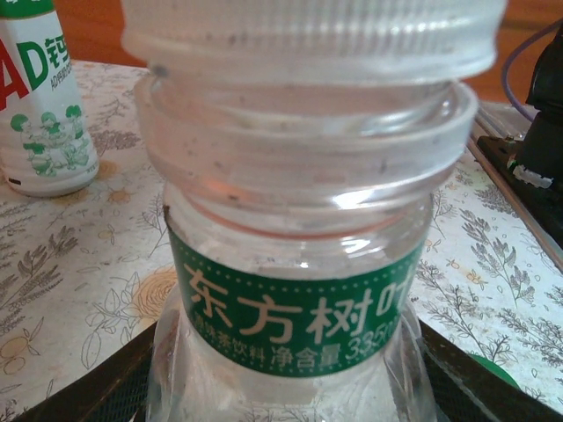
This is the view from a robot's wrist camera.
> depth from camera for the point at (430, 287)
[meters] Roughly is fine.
The camera is 0.23 meters from the point at (430, 287).
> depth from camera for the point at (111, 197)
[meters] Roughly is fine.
The camera is 0.28 meters from the point at (111, 197).
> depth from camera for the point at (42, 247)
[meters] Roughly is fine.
The camera is 0.22 meters from the point at (42, 247).
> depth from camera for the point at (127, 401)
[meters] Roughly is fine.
The camera is 0.07 meters from the point at (127, 401).
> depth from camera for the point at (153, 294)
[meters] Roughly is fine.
The camera is 0.20 meters from the point at (153, 294).
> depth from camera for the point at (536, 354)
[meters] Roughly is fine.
The camera is 0.19 meters from the point at (536, 354).
